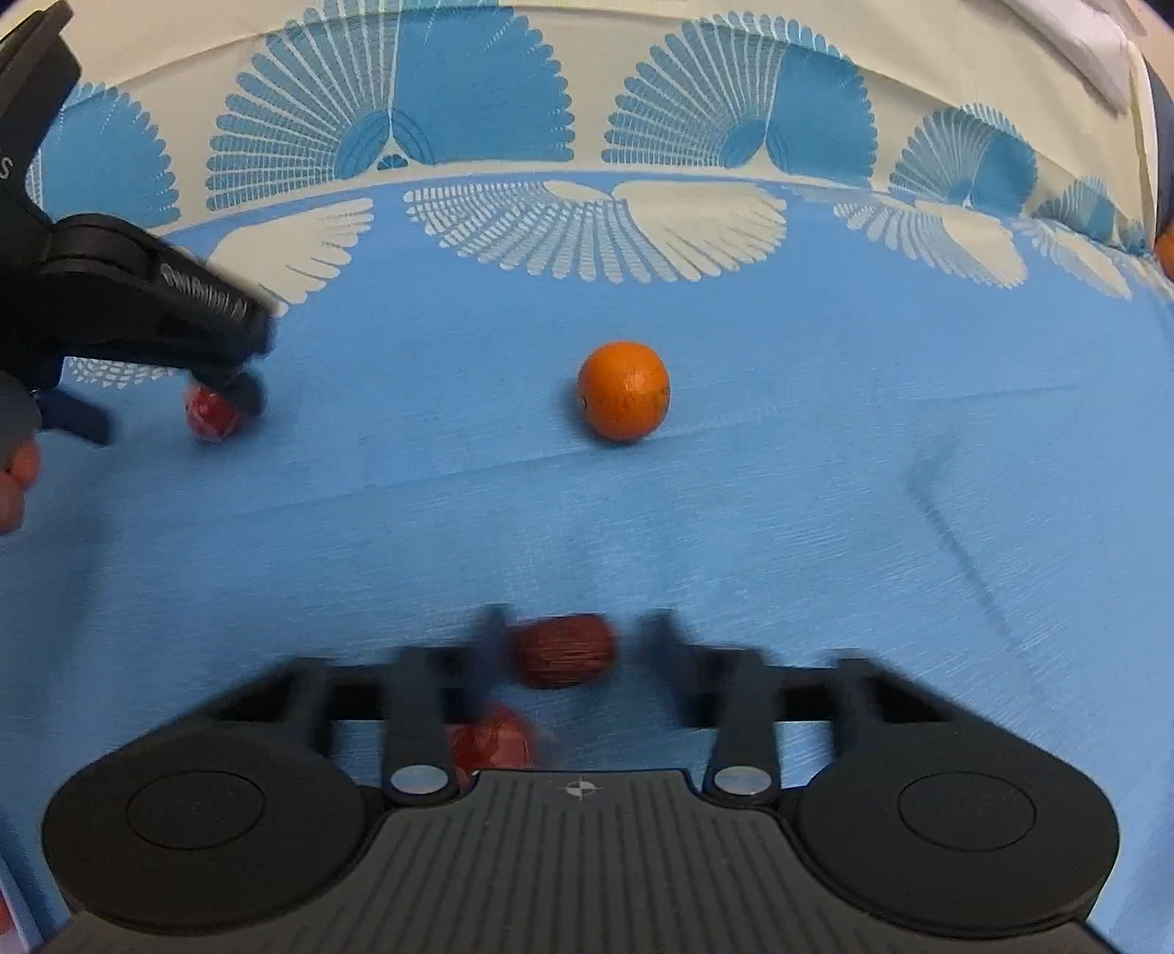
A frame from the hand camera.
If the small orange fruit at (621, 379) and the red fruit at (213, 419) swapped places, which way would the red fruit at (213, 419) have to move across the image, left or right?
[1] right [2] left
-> 1
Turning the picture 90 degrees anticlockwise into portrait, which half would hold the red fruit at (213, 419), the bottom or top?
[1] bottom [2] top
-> 1
